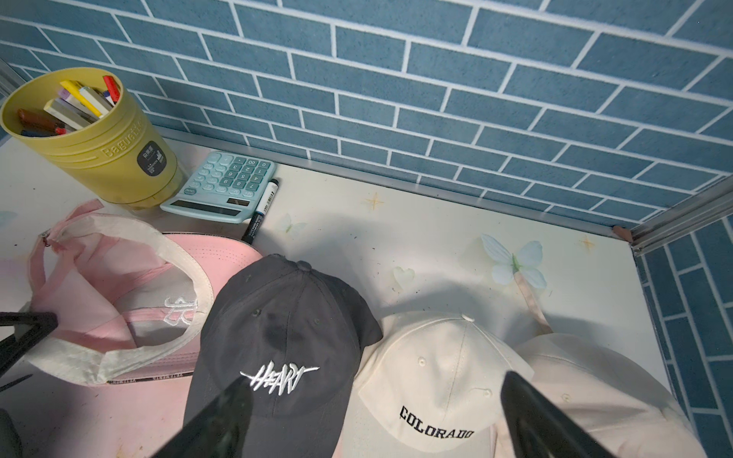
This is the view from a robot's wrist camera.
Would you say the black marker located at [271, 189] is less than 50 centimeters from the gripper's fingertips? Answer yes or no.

Yes.

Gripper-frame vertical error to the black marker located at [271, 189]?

Down 4.0 centimeters.

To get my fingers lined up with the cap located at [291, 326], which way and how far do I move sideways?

Left 8.1 centimeters.

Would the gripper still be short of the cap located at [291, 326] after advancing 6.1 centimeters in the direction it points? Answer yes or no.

Yes.

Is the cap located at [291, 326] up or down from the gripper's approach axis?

Down.

